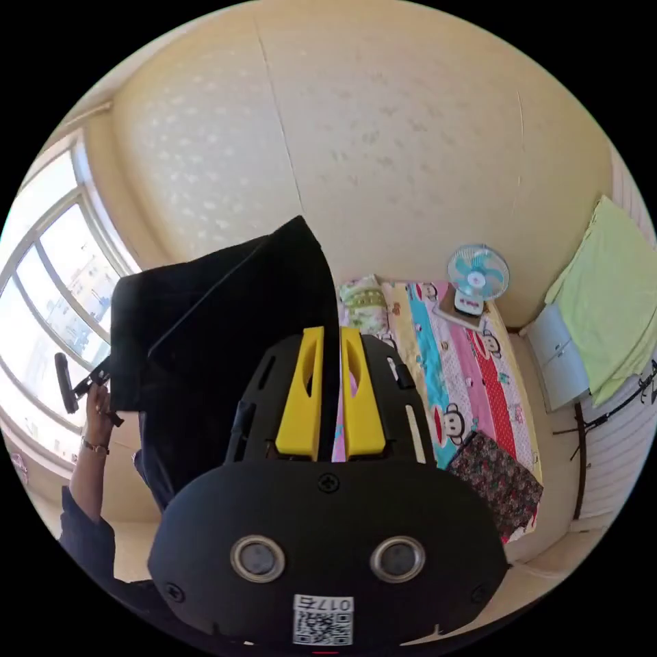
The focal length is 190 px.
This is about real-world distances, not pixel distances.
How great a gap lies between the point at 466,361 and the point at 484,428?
0.354m

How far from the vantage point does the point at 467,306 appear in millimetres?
1002

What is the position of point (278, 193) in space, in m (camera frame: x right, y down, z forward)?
(-0.282, -0.831, 0.935)

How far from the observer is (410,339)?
1.006m

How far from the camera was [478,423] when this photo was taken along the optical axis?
64.6cm

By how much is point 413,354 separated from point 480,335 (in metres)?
0.454

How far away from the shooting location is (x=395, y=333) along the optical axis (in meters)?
1.046

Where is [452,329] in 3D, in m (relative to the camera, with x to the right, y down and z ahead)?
(0.734, -0.026, 0.975)

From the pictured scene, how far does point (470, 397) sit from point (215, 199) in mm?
1876

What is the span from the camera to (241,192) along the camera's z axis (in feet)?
3.056

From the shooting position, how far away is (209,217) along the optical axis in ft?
3.468

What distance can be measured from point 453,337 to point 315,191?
113.7 centimetres

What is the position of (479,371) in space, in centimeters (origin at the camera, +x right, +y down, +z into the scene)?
(78.7, 19.1, 79.0)

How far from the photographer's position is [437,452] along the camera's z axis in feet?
2.071

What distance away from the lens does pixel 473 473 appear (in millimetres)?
513

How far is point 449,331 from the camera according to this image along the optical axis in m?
0.972

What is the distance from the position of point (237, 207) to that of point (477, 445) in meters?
1.839

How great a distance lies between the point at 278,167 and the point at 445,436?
159.1cm
